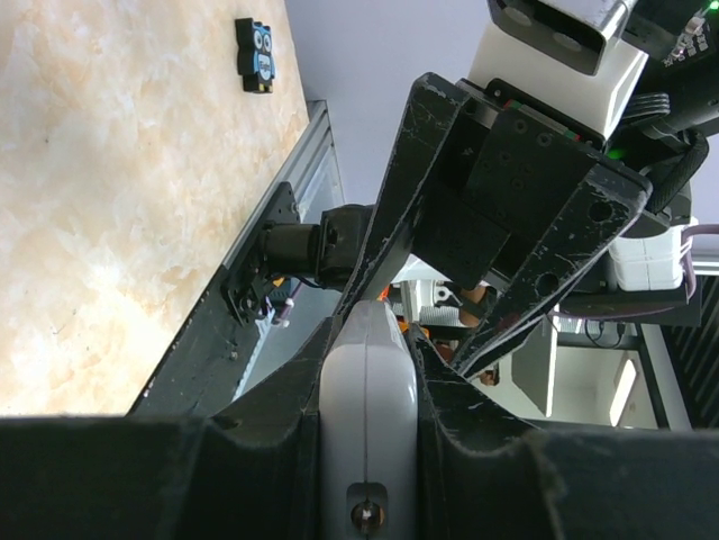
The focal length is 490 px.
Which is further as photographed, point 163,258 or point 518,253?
point 163,258

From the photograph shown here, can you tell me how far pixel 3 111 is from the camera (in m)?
0.26

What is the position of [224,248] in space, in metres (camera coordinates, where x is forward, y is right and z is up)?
(0.487, -0.135, 0.022)

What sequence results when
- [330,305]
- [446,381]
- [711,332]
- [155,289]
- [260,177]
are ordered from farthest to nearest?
[711,332]
[330,305]
[260,177]
[155,289]
[446,381]

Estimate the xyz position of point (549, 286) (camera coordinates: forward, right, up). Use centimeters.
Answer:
(18.6, 7.4, -0.6)

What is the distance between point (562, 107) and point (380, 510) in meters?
0.16

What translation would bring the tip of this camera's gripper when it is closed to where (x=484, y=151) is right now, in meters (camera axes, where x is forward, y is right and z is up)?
(0.043, 0.047, 0.067)

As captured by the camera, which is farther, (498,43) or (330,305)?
(330,305)

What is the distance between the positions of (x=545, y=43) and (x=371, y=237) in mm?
96

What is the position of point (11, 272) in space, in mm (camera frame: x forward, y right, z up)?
(266, -189, -2)

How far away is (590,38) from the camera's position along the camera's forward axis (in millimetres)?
146

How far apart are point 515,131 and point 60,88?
0.880 feet

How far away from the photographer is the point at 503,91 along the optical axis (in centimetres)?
18.6

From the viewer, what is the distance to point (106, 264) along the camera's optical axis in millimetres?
334

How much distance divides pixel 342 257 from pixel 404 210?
0.30 metres

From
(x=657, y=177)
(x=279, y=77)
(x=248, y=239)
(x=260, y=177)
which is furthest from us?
(x=279, y=77)

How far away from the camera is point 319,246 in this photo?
1.702 ft

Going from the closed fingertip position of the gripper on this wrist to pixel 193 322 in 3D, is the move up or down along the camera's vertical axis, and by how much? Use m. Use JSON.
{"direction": "down", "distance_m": 0.027}

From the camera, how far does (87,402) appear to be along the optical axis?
1.052ft

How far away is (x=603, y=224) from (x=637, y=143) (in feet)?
0.39

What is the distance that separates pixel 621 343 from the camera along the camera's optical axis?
4.64 m

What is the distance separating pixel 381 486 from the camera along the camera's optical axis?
7.7cm

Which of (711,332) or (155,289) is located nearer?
(155,289)

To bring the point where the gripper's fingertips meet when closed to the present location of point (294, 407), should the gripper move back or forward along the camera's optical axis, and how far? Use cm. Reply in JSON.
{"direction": "back", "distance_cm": 6.3}

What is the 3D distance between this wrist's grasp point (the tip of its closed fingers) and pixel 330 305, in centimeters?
66.7

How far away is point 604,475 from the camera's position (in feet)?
0.11

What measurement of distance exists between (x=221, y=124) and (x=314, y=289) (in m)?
0.32
